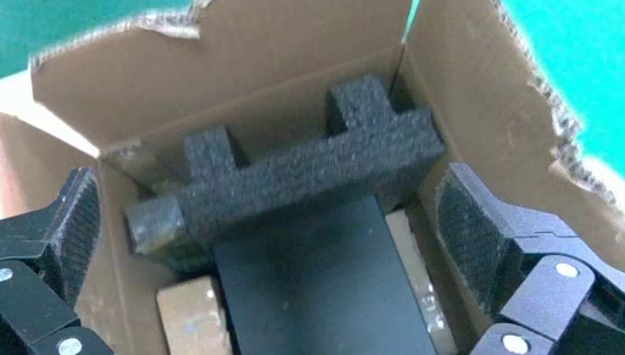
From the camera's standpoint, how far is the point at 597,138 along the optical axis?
1.563ft

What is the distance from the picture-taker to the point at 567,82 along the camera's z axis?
484 mm

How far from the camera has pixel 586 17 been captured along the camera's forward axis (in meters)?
0.494

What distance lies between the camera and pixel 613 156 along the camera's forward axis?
0.474m

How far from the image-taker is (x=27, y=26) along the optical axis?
0.500 m

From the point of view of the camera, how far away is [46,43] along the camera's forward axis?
0.497 meters

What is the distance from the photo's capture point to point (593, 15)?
19.46 inches

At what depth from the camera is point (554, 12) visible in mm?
495
